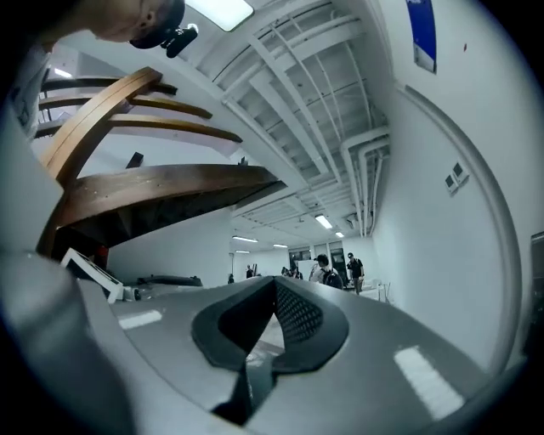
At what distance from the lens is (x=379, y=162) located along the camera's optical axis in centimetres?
112.7

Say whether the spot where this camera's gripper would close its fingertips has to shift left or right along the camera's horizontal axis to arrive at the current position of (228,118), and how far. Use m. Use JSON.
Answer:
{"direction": "left", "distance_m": 0.373}

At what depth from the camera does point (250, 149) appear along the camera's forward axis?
1.178 metres

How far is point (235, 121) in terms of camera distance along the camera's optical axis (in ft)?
2.900

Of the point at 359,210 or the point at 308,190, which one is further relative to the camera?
the point at 359,210

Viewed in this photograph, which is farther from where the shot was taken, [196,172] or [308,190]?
[308,190]

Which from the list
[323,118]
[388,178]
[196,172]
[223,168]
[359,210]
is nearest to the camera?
[196,172]

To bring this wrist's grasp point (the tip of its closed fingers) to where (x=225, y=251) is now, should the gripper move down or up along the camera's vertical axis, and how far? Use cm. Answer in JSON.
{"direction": "down", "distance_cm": 56.0}

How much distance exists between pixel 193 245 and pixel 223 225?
0.654m

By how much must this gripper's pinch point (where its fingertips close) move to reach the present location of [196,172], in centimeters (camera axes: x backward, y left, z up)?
(-60.1, 48.6, 32.3)

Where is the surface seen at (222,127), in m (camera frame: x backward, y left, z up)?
(-0.915, 0.451, 0.744)

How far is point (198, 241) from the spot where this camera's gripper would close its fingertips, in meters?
1.977

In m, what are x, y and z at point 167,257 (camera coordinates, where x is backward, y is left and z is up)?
(-1.269, 1.340, -0.515)

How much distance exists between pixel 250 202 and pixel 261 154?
1.090 m

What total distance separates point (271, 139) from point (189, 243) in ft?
5.524

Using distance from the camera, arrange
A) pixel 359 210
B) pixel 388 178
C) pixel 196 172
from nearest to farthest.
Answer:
pixel 196 172, pixel 388 178, pixel 359 210

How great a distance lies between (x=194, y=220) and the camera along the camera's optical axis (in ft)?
5.656

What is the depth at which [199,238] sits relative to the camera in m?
1.728

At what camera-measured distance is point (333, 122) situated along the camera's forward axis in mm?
861

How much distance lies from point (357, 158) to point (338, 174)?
0.291 metres

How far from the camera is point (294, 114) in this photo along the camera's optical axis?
2.985ft

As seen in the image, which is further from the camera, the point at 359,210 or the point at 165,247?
the point at 359,210

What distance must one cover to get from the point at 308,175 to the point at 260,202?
0.904 metres

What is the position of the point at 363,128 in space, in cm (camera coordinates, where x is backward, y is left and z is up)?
(-111.2, -97.6, 96.7)

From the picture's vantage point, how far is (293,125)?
36.42 inches

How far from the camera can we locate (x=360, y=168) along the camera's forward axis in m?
1.279

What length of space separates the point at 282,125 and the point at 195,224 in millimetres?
1744
